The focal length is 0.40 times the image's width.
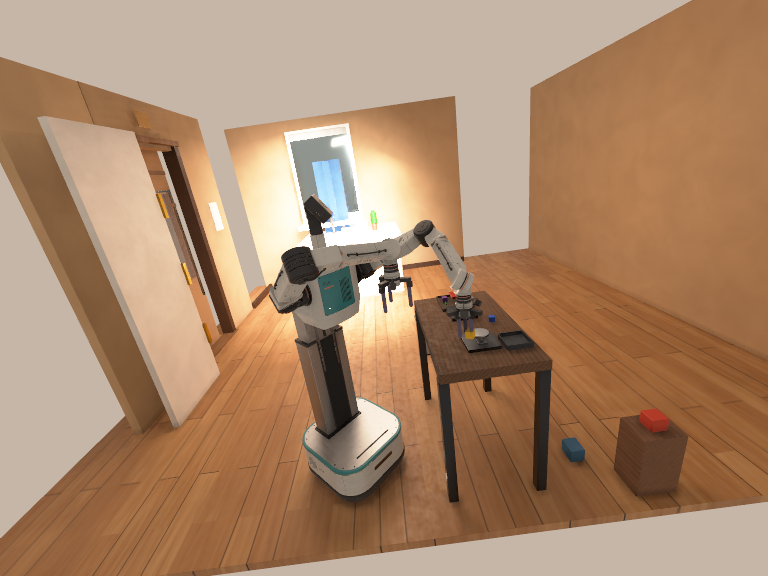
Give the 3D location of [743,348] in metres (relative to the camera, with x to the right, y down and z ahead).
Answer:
(2.800, 0.471, 2.538)

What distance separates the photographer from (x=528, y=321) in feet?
11.205

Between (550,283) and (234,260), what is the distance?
14.118 feet

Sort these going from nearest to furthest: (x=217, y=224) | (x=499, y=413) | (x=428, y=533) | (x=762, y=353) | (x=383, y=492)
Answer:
(x=428, y=533) → (x=383, y=492) → (x=499, y=413) → (x=762, y=353) → (x=217, y=224)

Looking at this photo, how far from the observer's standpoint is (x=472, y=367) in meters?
1.449

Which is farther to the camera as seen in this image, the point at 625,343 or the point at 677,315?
the point at 677,315

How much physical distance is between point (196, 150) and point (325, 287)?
11.773 ft

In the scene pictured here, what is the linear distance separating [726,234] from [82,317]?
15.701 ft

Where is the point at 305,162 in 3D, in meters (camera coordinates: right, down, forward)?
(-1.208, -1.931, 5.014)

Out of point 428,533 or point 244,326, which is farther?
point 244,326

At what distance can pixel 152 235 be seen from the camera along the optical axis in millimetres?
2574

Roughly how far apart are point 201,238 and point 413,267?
10.895 ft

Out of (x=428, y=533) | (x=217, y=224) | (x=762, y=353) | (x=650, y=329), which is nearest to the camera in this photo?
(x=428, y=533)

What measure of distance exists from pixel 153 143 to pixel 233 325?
2161 mm

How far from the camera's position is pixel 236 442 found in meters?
2.333

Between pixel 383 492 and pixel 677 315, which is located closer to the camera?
pixel 383 492

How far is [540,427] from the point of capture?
61.53 inches

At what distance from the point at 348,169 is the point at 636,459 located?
186.80 inches

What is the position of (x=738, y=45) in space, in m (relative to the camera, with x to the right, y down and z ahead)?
(2.491, -1.704, 2.290)

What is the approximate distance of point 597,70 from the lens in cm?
366.3

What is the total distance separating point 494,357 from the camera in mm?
1498

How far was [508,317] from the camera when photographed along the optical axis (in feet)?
6.061

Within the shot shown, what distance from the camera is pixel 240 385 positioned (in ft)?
9.897
